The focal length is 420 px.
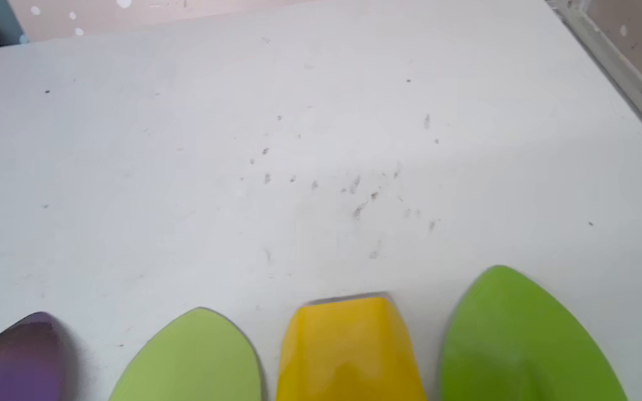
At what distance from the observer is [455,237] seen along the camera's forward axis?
0.25m

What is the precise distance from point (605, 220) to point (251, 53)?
1.007 feet

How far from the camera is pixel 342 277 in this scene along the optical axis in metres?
0.24

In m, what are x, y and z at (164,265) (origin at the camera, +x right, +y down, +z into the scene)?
(-0.093, 0.037, 0.254)

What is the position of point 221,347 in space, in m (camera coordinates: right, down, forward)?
(-0.049, 0.069, 0.212)

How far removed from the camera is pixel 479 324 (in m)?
0.20

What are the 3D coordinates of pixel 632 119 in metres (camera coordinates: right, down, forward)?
(0.221, -0.053, 0.292)

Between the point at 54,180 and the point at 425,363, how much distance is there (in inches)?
11.00

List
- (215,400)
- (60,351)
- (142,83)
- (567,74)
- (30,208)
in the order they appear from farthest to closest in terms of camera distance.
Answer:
(142,83) > (567,74) > (30,208) > (60,351) > (215,400)

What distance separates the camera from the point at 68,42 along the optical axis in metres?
0.44

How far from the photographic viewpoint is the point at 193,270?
0.25 meters

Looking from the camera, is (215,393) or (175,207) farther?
(175,207)

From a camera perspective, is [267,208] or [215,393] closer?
[215,393]

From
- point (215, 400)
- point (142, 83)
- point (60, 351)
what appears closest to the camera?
point (215, 400)

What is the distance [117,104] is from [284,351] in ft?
0.86

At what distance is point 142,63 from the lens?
1.312 ft

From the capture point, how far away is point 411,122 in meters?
0.31

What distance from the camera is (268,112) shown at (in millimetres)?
336

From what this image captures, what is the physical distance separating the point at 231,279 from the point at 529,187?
19.1 cm

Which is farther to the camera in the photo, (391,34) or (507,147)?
(391,34)

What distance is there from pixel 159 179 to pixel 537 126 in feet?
0.89

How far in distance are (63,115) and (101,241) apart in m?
0.15

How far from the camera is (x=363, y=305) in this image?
0.21 metres
